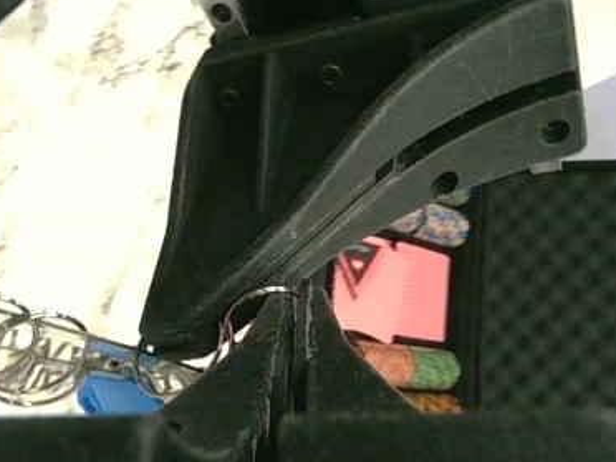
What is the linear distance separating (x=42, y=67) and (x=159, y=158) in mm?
102

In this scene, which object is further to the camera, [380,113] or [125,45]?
[125,45]

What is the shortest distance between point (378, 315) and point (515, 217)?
0.208 meters

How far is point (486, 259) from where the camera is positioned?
0.693m

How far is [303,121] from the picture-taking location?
0.169 meters

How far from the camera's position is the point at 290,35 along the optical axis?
0.568 feet

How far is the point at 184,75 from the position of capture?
1.667ft

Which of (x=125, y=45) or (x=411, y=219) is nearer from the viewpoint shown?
(x=125, y=45)

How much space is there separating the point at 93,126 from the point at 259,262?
0.346m

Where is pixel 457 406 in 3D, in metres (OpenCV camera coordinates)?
(0.147, 0.172, 0.638)

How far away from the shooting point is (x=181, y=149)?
16.9 cm

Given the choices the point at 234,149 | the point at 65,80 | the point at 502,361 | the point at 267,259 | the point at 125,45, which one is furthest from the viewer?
the point at 502,361

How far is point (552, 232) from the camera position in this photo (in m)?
0.669

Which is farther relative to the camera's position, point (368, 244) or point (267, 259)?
point (368, 244)

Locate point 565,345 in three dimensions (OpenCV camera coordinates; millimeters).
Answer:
(256, 114, 641)

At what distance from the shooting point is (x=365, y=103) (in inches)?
6.54

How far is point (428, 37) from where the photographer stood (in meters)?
0.161

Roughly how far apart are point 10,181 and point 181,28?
7.15 inches

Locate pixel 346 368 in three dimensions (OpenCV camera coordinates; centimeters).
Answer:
(0.6, 2.0, 9.6)

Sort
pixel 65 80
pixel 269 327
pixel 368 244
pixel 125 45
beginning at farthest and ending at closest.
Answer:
pixel 368 244
pixel 125 45
pixel 65 80
pixel 269 327

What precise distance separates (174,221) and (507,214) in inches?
23.22

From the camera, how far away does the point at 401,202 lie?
0.545 ft

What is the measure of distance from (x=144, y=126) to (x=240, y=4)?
0.317 m
